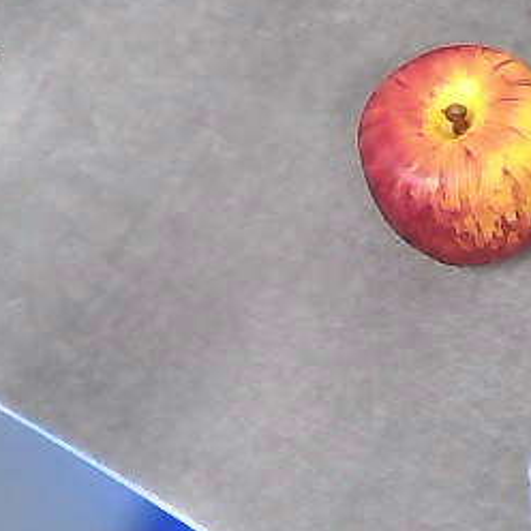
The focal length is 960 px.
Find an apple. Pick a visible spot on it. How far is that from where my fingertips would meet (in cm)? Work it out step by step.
Where the fingertips would meet: at (209, 463), depth ≈ 13.4 cm
Apple: at (465, 153), depth ≈ 31.2 cm
Ahead = object depth - fingertip depth = 31.2 - 13.4 = 17.8 cm
Right of the fingertips ≈ 8.3 cm
Down from the fingertips ≈ -6.6 cm
Total distance = √(ahead² + right² + down²) = √(17.8² + 8.3² + (-6.6)²) = 20.7 cm
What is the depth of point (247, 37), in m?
0.448
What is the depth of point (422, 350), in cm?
36.1
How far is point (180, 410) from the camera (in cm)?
39.1
